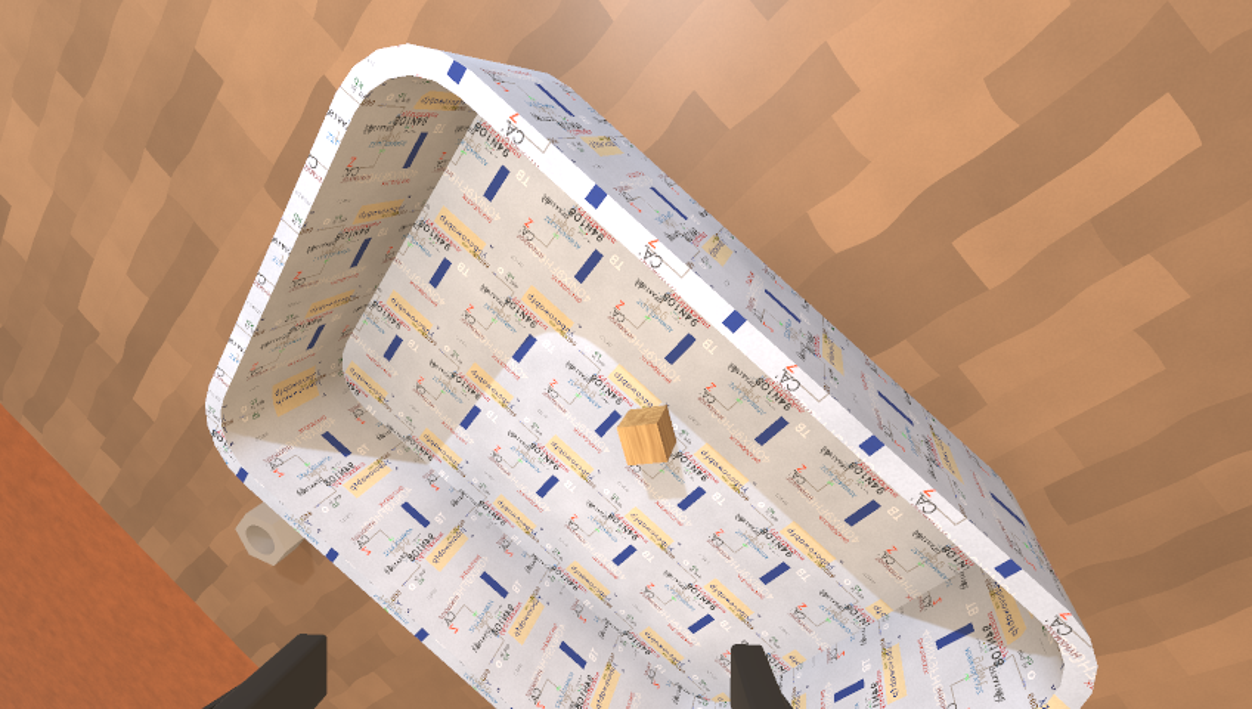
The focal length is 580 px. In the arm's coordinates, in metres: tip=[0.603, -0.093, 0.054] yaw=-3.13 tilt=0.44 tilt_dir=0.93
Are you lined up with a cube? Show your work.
Cube: pixel (647, 435)
Going straight down, the gripper lands at: (646, 450)
Gap right in the image ≈ 0.005 m
Gap up in the image ≈ 0.018 m
Image right, in the arm's axes = (cos(yaw), sin(yaw)) = (cos(-3.13), sin(-3.13)) = (-1.000, -0.012)
Image up, in the arm's axes = (-sin(yaw), cos(yaw)) = (0.012, -1.000)
Move = gap right × image right + gap up × image up = 0.005 × (-1.000, -0.012) + 0.018 × (0.012, -1.000) = (-0.005, -0.018) m
New position = tip + move = (0.603, -0.093) + (-0.005, -0.018) = (0.598, -0.111) m
Distance to move = √((-0.005)² + (-0.018)²) = 0.019 m
Lined up (within 0.02 m)? 0.019 < 0.02, so yes
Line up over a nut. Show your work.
Nut: pixel (262, 539)
Going straight down, the gripper lands at: (646, 450)
Gap right in the image ≈ -0.239 m
Gap up in the image ≈ -0.101 m
Image right, in the arm's axes = (cos(yaw), sin(yaw)) = (cos(-3.13), sin(-3.13)) = (-1.000, -0.012)
Image up, in the arm's axes = (-sin(yaw), cos(yaw)) = (0.012, -1.000)
Move = gap right × image right + gap up × image up = -0.239 × (-1.000, -0.012) + (-0.101) × (0.012, -1.000) = (0.238, 0.104) m
New position = tip + move = (0.603, -0.093) + (0.238, 0.104) = (0.841, 0.011) m
Distance to move = √(0.238² + 0.104²) = 0.260 m
Already lined up (within 0.02 m)? 0.260 ≥ 0.02, so no
